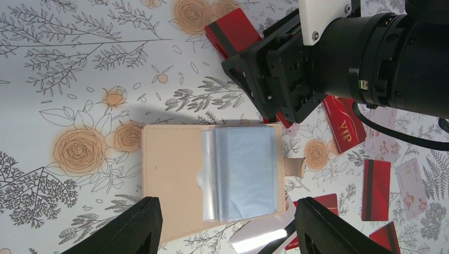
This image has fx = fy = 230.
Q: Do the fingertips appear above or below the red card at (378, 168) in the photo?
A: Below.
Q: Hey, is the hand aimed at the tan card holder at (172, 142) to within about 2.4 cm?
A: No.
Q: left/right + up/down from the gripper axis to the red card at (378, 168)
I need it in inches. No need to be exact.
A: 9 in to the right and 5 in down.
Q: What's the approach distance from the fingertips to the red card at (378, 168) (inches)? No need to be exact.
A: 8 in.
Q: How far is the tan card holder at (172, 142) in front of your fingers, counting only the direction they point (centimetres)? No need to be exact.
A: 11 cm.
